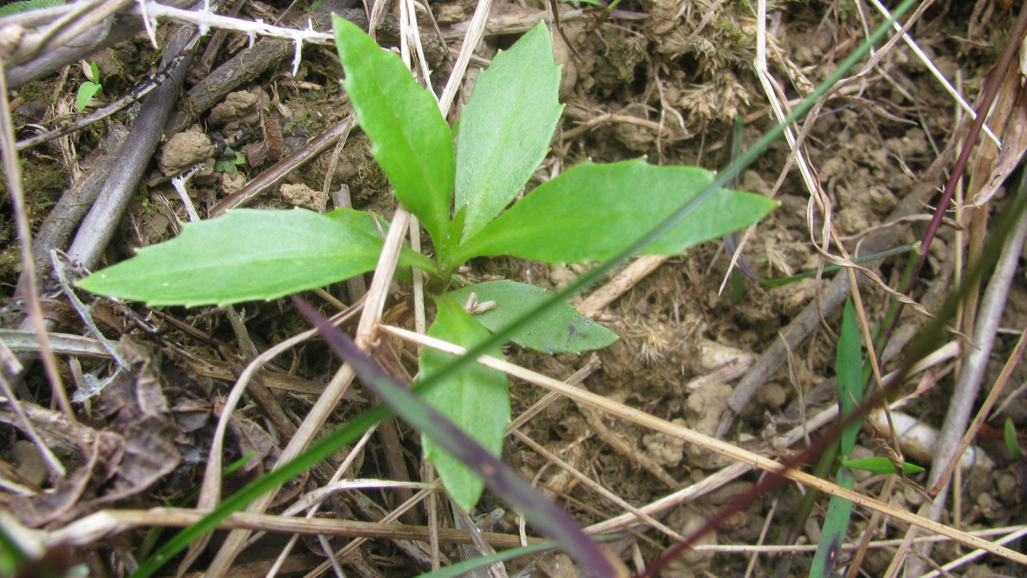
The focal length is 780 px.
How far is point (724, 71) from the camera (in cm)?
17.0
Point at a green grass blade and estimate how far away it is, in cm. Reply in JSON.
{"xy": [474, 458], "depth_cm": 9.1}
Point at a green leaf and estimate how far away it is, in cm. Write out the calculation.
Location: (241, 261)
Opposite edges: (79, 285), (427, 264)
Size in the image = sqrt((427 - 79)**2 + (285 - 264)**2) = 349 px
True size ~ 5.2 cm
Distance from the camera = focal length * true size / size in the image = 780 * 5.2 / 349 = 11.6 cm
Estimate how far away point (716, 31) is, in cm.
16.9
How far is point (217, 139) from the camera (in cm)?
15.0
